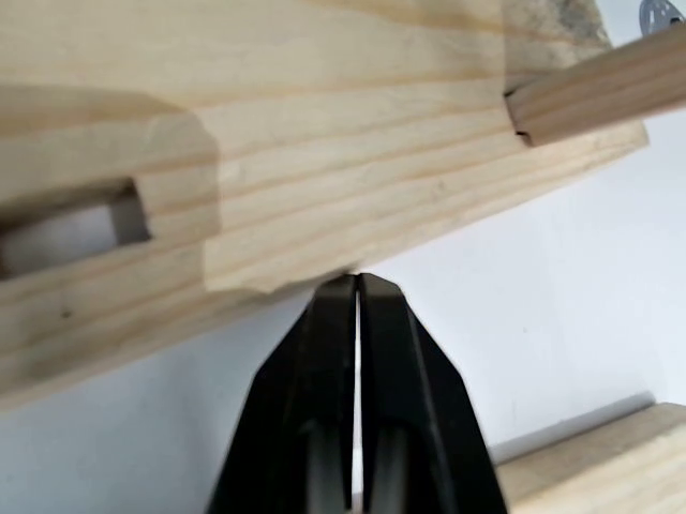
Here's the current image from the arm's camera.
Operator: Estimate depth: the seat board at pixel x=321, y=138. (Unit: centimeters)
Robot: about 9.3 cm
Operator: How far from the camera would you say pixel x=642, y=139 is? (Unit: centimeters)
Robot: about 15.8 cm
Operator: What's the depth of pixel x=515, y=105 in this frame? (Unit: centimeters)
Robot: about 11.1 cm
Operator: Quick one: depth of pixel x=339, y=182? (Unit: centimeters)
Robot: about 9.6 cm
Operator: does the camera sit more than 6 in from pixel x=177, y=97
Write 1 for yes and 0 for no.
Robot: 0
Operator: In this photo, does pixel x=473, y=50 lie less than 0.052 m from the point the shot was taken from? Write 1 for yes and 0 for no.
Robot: 0
